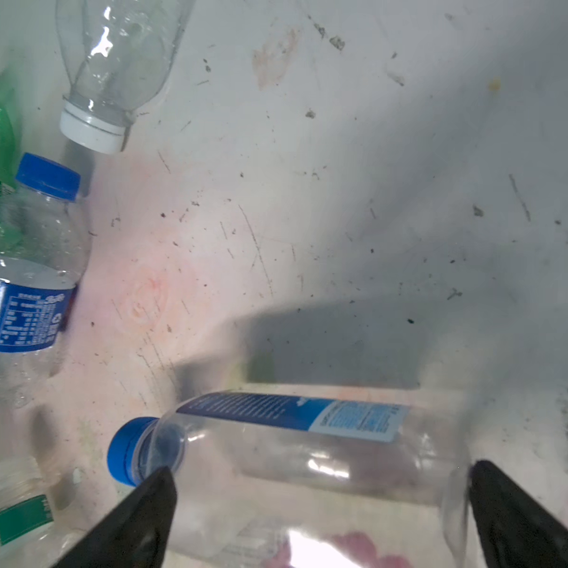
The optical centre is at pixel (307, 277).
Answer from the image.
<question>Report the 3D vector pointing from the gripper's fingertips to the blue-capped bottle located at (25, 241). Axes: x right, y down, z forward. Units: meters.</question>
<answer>(-0.179, -0.083, 0.101)</answer>
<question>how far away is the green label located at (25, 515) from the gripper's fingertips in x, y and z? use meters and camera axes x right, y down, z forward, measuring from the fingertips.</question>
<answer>(-0.192, 0.083, 0.115)</answer>
